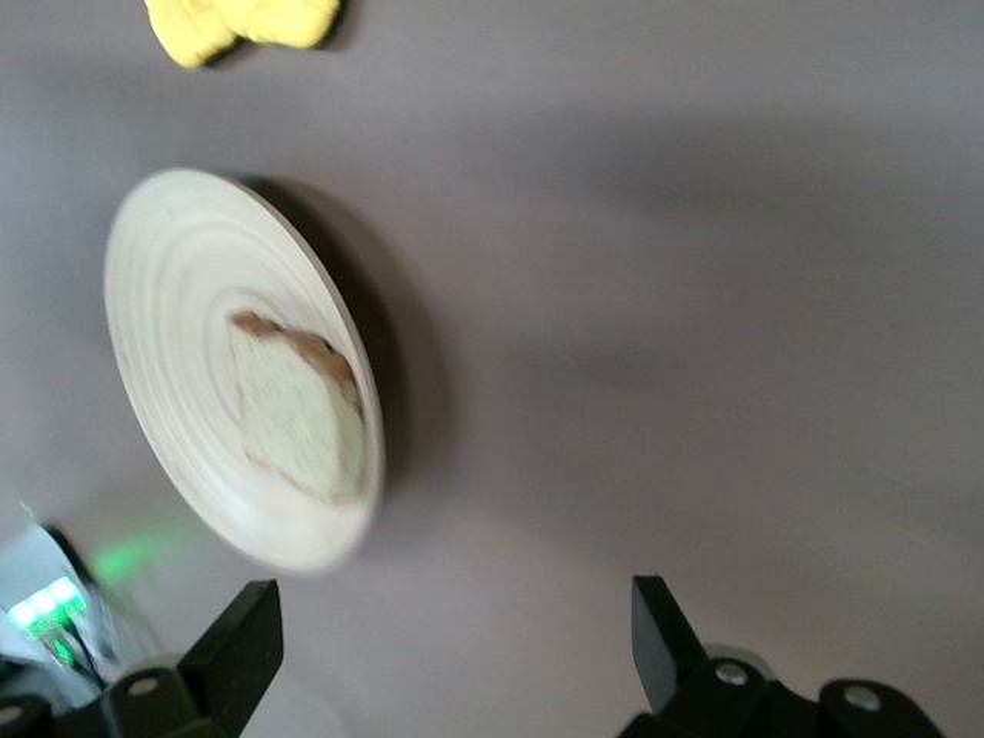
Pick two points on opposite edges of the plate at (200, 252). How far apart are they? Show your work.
Real span ≈ 29.3 cm
Edges: (157, 175), (333, 563)
Span in the image = sqrt((333 - 157)^2 + (563 - 175)^2) = 426 px
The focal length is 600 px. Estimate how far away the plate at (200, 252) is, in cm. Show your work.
Depth = focal length * real span / span in the image = 600 * 29.3 / 426 = 41.3 cm
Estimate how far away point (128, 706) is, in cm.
9.8
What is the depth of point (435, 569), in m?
0.436
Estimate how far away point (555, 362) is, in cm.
32.7
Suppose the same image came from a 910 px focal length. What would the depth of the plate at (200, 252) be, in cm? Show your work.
Depth = focal length * real span / span in the image = 910 * 29.3 / 426 = 62.6 cm
